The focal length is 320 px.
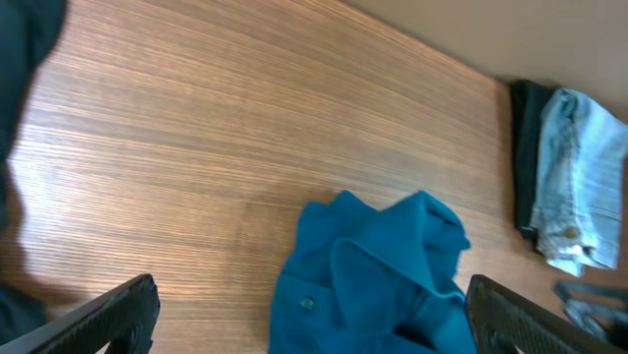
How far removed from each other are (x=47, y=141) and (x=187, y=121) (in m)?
0.115

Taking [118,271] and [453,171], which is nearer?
[118,271]

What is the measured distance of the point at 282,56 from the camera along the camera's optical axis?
14.68 inches

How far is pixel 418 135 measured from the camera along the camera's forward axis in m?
0.450

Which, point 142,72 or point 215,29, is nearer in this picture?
point 142,72

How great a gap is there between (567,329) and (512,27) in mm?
473

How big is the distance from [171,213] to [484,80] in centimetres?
51.7

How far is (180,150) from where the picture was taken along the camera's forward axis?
1.026 feet

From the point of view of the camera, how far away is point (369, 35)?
43.3 centimetres

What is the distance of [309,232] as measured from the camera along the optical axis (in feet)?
1.066

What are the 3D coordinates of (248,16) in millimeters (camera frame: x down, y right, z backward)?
(-183, -75, -361)

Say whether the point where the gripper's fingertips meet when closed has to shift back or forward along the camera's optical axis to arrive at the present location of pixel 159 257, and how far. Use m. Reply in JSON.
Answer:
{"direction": "forward", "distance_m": 0.198}

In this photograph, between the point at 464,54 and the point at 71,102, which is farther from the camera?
the point at 464,54

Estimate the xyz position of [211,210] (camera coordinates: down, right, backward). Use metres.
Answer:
(0.033, -0.103, -0.319)

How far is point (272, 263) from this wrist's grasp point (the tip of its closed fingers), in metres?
0.254

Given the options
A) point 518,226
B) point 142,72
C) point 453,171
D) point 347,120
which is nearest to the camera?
point 142,72

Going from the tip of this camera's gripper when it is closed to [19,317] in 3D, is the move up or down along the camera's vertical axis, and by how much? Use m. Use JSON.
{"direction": "down", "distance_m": 0.060}

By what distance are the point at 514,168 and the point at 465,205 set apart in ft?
0.444

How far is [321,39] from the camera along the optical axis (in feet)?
1.308

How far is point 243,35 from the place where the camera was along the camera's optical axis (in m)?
0.355

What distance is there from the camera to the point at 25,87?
264 mm

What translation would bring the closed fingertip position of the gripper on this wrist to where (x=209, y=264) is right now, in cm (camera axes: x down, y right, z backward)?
(5.1, -10.2, -21.6)

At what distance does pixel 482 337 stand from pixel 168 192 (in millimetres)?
287

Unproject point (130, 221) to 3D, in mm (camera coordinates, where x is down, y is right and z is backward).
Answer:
(40, -167, -287)

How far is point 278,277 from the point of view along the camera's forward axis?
339mm

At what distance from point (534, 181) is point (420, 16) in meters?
0.320

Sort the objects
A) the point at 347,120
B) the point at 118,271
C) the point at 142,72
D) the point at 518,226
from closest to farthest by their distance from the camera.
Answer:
the point at 118,271 → the point at 142,72 → the point at 347,120 → the point at 518,226
